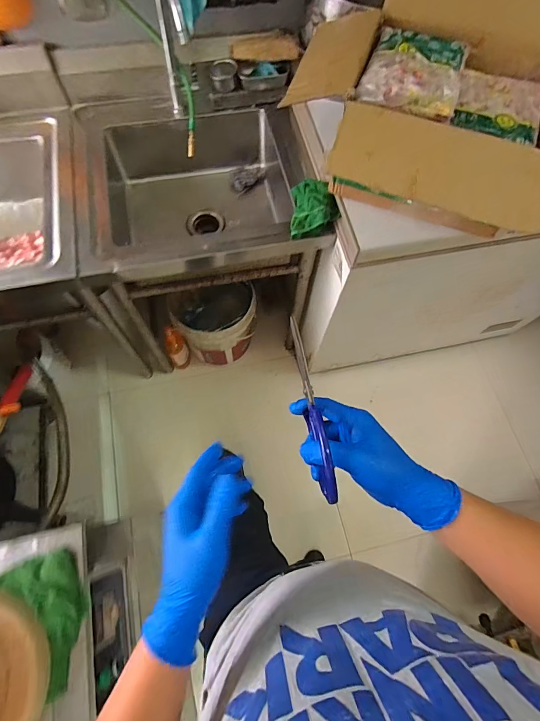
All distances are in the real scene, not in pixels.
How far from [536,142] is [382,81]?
12.78 inches

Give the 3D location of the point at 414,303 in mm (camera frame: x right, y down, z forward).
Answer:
(489, -195, 1215)

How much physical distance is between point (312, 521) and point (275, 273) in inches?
38.17

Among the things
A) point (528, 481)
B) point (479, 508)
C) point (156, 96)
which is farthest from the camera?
point (528, 481)

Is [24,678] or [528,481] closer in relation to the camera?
[24,678]

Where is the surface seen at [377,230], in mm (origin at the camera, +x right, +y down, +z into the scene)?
(258, -313, 861)

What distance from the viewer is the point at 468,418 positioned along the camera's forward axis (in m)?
1.683

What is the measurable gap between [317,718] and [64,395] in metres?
1.624

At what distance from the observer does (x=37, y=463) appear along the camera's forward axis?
52.44 inches

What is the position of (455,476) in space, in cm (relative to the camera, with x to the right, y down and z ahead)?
(88.3, 55.0, 170.3)

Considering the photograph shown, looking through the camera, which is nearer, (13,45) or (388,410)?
(13,45)

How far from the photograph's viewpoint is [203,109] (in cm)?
105.8

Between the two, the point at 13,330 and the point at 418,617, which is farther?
the point at 13,330

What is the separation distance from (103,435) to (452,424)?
1.594 metres

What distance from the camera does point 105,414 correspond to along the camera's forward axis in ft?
5.129

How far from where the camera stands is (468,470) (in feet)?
5.566

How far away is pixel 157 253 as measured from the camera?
1.368 m

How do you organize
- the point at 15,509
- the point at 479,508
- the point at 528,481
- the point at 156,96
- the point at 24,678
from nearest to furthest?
the point at 479,508 < the point at 24,678 < the point at 156,96 < the point at 15,509 < the point at 528,481

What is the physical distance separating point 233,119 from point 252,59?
6.40 inches

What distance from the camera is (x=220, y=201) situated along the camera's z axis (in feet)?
4.322

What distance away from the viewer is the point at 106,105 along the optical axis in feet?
3.487

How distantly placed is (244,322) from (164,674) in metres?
1.110

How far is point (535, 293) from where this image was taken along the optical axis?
1.476 m
